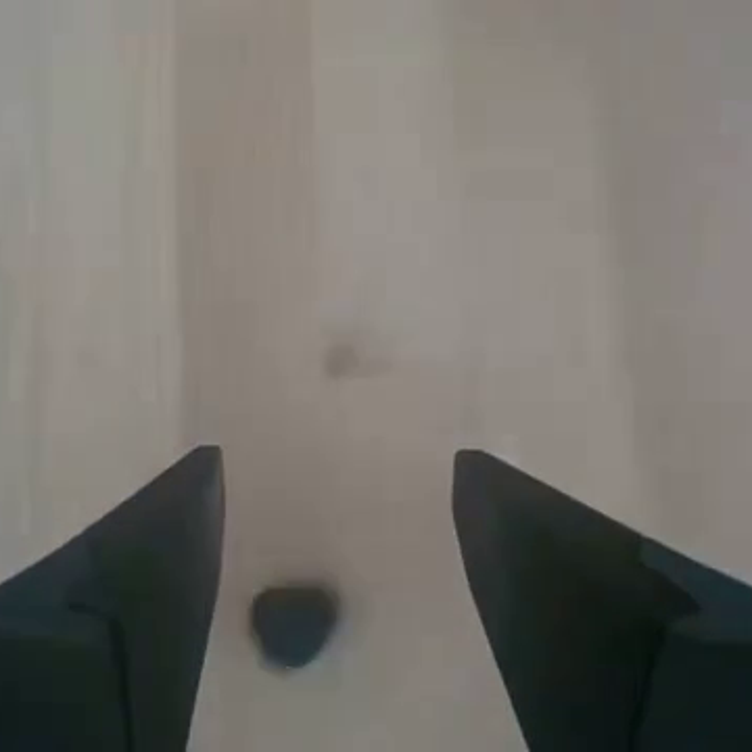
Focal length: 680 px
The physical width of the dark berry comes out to 2.7 cm.
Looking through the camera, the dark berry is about 20.1 cm away.
